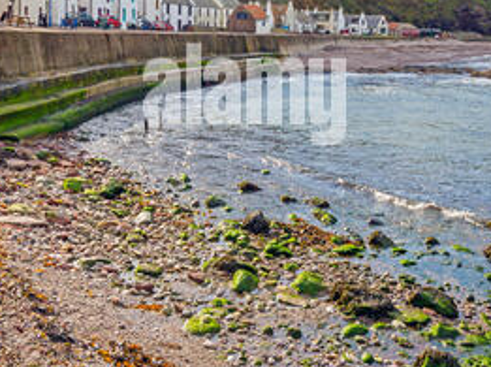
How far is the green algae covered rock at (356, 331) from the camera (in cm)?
698.0
